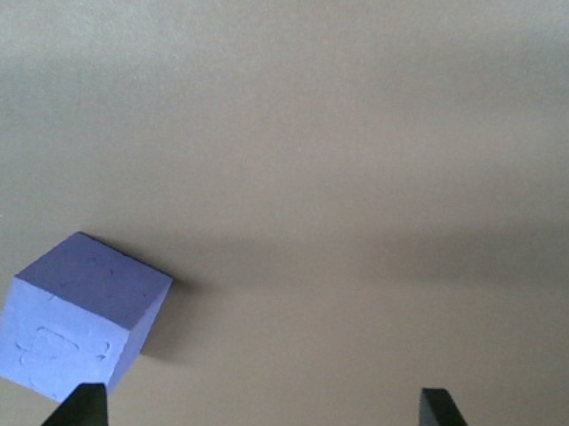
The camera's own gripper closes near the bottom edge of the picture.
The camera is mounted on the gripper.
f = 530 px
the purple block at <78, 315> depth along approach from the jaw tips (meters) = 0.086
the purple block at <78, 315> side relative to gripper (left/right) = left
